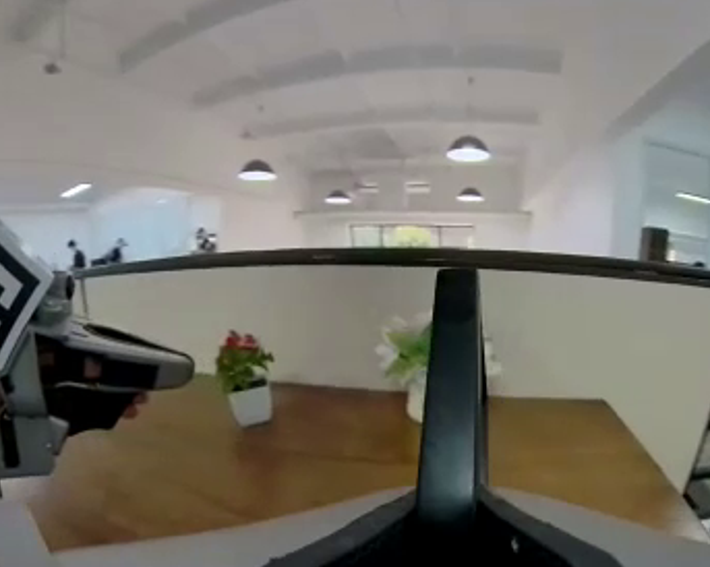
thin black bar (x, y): column 452, row 367
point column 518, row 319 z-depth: 51.1 centimeters
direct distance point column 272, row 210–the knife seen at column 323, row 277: not in view
